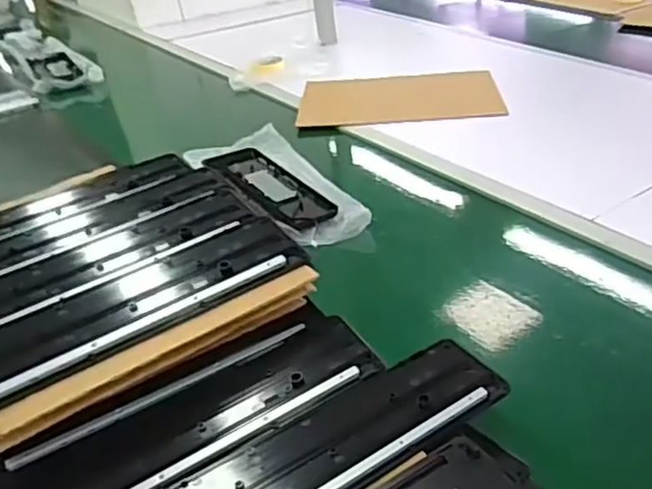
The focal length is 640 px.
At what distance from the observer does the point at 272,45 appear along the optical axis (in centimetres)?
209.9

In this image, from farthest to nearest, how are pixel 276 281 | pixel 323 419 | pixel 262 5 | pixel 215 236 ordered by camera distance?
pixel 262 5 → pixel 215 236 → pixel 276 281 → pixel 323 419

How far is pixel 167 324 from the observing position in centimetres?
67.1

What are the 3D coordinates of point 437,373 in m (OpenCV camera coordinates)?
(0.111, 0.130, 0.622)

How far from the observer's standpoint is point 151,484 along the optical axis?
1.895 feet

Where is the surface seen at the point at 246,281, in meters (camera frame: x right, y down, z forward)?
(-0.078, 0.043, 0.703)

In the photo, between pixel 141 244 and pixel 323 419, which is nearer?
pixel 323 419

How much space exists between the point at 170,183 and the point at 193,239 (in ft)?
0.615

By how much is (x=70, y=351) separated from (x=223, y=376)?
13.9cm

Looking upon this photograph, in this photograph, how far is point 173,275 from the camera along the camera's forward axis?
736 millimetres

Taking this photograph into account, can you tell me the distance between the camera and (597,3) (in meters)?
2.230

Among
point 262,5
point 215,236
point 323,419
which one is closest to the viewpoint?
point 323,419

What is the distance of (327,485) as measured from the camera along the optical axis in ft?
1.752

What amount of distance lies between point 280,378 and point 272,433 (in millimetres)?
78

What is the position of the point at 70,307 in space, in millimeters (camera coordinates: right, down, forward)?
(-250, 70, 715)

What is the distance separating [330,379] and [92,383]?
210mm

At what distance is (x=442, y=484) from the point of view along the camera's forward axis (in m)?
0.503

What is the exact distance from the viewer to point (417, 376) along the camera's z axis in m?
0.625

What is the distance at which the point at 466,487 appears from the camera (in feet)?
1.628

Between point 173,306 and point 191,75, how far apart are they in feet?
7.204

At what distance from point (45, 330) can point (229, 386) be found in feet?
0.588

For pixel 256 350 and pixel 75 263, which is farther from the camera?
pixel 75 263

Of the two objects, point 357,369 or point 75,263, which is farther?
point 75,263
